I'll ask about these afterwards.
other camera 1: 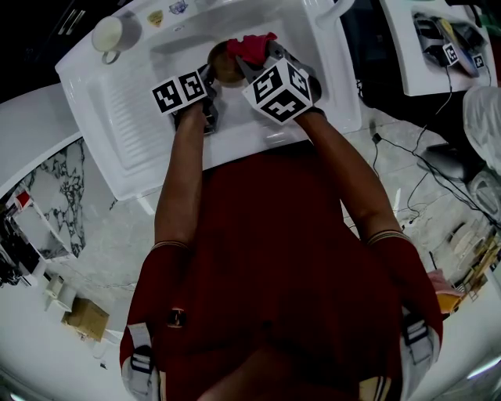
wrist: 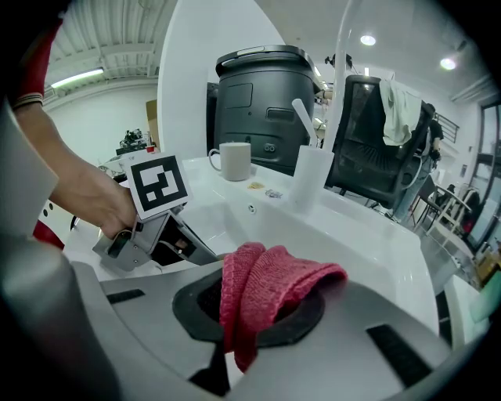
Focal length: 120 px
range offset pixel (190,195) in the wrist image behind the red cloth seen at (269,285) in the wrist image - 0.071 m.
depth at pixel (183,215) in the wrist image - 0.265 m.
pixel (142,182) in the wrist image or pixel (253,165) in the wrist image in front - Pixel (142,182) in the wrist image.
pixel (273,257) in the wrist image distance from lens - 0.079 m.
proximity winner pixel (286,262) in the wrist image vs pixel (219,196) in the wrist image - Pixel (286,262) in the wrist image.
